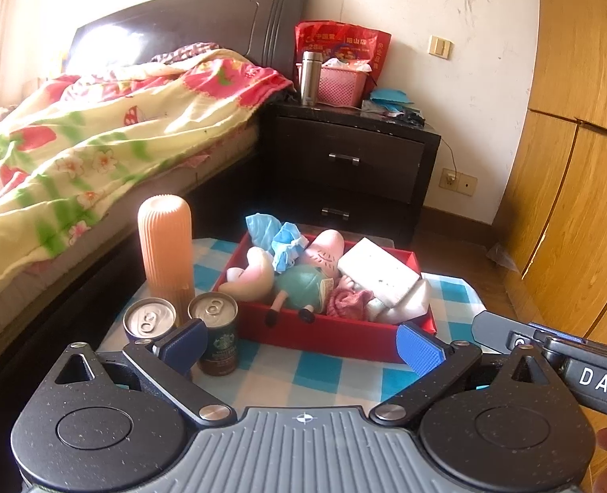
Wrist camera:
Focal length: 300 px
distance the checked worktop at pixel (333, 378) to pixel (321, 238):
200mm
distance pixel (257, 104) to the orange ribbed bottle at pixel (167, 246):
626mm
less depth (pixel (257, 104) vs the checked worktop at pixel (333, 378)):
The checked worktop at pixel (333, 378)
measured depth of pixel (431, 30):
874mm
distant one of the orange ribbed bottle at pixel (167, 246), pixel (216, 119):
Pixel (216, 119)
